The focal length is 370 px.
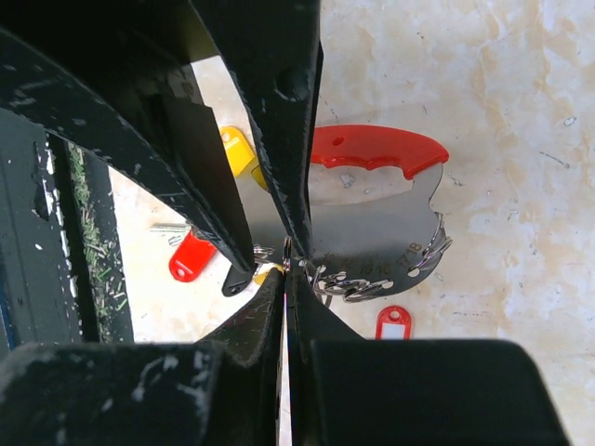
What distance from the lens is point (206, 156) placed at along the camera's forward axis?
0.116 m

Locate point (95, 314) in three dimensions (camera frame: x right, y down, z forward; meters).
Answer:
(-0.163, 0.071, 0.291)

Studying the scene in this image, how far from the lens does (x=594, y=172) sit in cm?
20.7

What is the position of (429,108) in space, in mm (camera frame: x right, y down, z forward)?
(78, -70, 214)

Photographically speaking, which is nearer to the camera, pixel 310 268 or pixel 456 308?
pixel 310 268

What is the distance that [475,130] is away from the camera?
0.213 m

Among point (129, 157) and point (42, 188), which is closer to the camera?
point (129, 157)

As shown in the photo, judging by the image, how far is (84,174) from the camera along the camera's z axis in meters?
0.272

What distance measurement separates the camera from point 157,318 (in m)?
0.267

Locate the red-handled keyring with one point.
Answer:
(372, 233)

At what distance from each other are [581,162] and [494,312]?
0.336 ft

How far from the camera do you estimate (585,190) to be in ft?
0.688

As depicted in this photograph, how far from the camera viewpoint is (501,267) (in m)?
0.224

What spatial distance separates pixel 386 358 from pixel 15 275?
33.0 centimetres

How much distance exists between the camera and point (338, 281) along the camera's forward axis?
5.74 inches

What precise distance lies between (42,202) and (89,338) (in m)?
0.111

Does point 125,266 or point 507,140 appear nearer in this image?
point 507,140

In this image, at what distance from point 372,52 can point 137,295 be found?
0.229 m
